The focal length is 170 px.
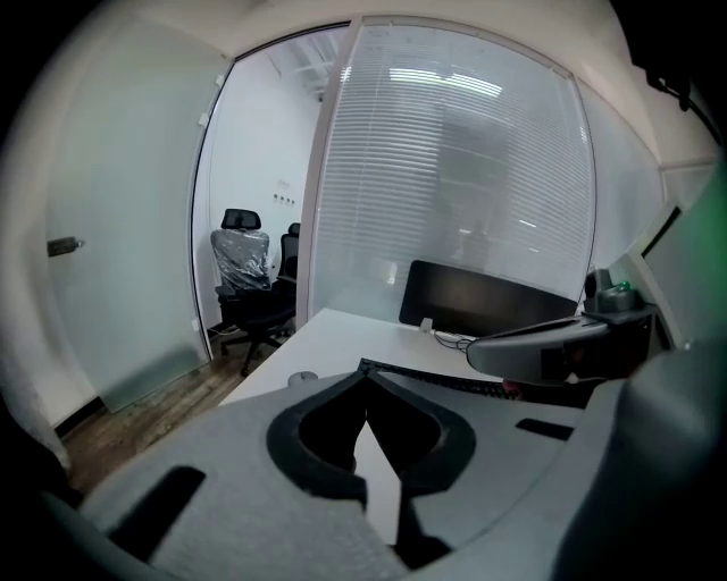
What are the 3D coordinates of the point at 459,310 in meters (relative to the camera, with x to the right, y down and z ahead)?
(0.339, 0.076, 0.558)

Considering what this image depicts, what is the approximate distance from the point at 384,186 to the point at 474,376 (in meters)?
0.667

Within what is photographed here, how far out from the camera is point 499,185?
470mm

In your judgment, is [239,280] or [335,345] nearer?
[335,345]

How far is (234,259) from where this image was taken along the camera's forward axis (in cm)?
116.1

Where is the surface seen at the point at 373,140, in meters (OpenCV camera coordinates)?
(0.036, -0.554, 0.518)

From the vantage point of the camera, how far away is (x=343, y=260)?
64.6cm

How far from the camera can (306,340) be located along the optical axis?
1.505 ft

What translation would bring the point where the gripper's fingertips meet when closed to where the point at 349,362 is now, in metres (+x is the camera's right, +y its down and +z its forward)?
(-0.043, 0.130, 0.294)

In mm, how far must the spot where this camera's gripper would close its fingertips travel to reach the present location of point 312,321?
496

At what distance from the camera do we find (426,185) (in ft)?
1.728

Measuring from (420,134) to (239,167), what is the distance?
5.542 feet

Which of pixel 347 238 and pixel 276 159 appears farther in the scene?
pixel 276 159

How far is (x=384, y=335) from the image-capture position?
1.819ft

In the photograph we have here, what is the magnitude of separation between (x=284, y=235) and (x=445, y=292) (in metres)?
1.888

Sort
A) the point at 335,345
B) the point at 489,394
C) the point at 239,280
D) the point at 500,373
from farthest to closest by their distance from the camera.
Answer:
the point at 239,280
the point at 335,345
the point at 489,394
the point at 500,373

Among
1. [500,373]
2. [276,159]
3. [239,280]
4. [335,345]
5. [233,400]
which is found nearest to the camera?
[500,373]

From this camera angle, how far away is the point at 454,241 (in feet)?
1.808

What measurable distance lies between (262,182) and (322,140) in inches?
60.63

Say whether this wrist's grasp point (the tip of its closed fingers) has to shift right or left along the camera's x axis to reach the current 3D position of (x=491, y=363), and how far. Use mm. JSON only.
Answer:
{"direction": "right", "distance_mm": 97}

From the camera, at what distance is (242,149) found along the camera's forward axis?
1169mm

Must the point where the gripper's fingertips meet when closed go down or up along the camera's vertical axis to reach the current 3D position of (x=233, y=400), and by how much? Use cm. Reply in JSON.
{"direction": "down", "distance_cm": 15.2}

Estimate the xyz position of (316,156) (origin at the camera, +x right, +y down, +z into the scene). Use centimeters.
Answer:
(-17.8, -50.4, 54.1)

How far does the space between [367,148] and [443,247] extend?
46.5 centimetres

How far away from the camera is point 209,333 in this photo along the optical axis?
4.107ft

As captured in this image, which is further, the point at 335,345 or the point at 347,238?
the point at 347,238

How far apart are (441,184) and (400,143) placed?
0.213 meters
